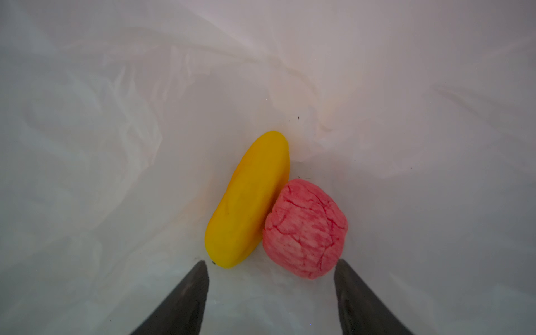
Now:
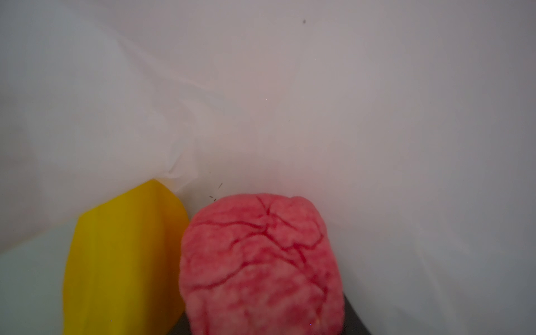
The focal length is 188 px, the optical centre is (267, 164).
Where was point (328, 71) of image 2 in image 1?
[375, 88]
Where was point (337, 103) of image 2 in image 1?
[380, 104]
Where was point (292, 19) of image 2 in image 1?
[352, 59]
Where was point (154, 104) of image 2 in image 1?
[270, 94]
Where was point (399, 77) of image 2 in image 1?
[416, 95]
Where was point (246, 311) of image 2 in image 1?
moved
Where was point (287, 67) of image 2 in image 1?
[350, 84]
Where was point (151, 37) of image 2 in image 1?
[265, 60]
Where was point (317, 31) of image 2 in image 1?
[367, 67]
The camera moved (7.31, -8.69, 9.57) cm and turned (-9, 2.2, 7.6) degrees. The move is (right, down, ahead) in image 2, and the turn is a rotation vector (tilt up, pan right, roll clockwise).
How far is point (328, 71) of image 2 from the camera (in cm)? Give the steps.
Match in image 1: (375, 88)
Lens distortion: small, but non-square pixels can throw off triangulation
Estimated depth ~ 14.7 cm
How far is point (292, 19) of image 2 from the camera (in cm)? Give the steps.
Match in image 1: (352, 59)
Lens distortion: small, but non-square pixels can throw off triangulation
Estimated depth ~ 16.7 cm
